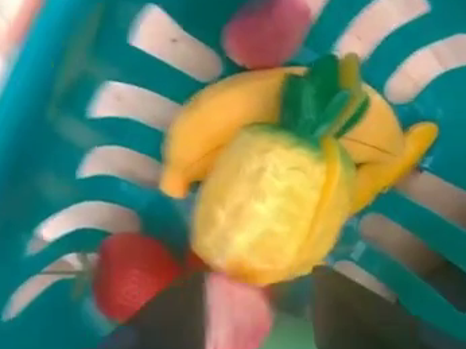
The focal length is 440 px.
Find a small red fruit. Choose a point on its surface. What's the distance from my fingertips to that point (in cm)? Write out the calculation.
Where the fingertips would meet: at (264, 279), depth ≈ 10.9 cm
Small red fruit: at (138, 270), depth ≈ 17.7 cm
Forward = object depth - fingertip depth = 17.7 - 10.9 = 6.8 cm
Right of the fingertips ≈ -4.5 cm
Down from the fingertips ≈ 0.8 cm
Straight-line distance = √(forward² + right² + down²) = √(6.8² + (-4.5)² + 0.8²) = 8.2 cm
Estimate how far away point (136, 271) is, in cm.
17.6
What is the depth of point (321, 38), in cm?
18.2
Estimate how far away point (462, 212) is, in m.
0.195
